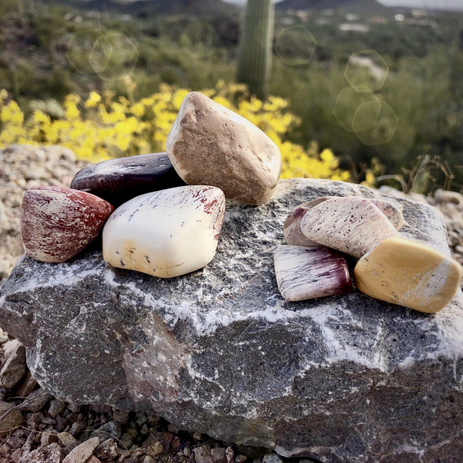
(1) How much distance separates the camera from the dark purple tumbled stone seen at (127, 178)? Round it.
Solution: Somewhere near 0.28 m.
(2) Tell me how far into the scene the beige tumbled stone seen at (223, 151) sits, measured from the camera. Round it.
Solution: Its depth is about 0.27 m.
(3) How far into the scene is the red and white tumbled stone seen at (166, 231), counting from the camera? Round it.
Solution: The depth is 0.25 m.
